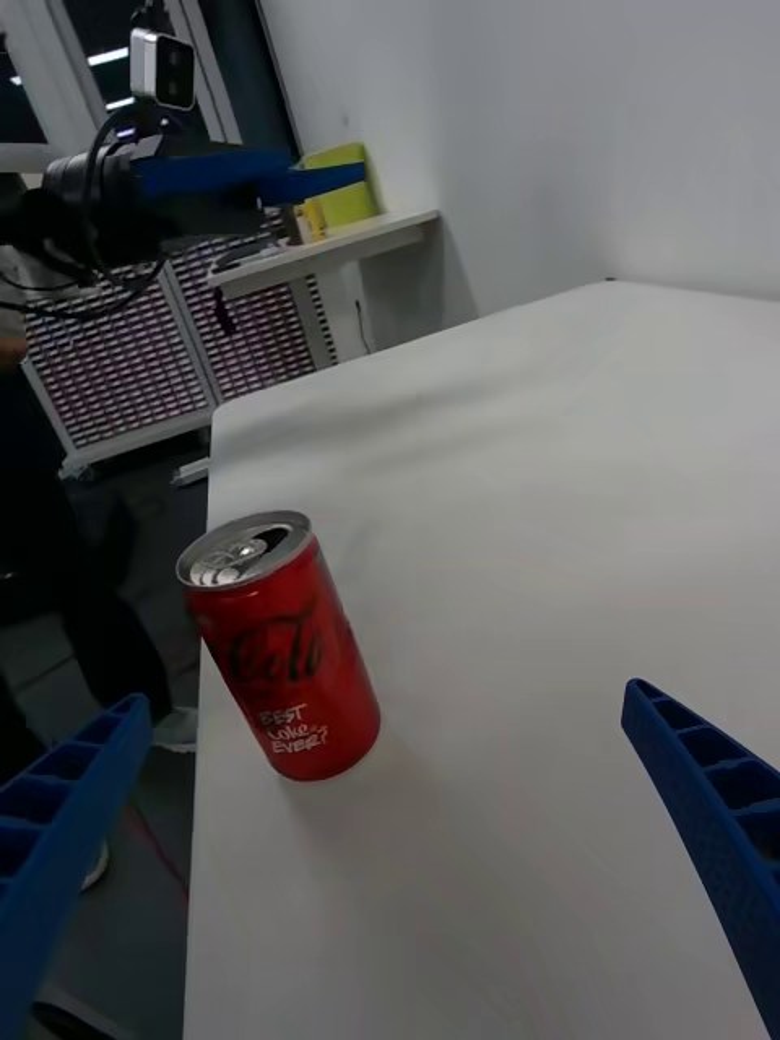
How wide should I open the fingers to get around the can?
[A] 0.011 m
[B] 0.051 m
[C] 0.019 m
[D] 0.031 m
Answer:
[B]
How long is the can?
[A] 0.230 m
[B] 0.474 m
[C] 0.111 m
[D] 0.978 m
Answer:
[C]
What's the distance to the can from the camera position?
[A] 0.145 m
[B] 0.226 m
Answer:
[B]
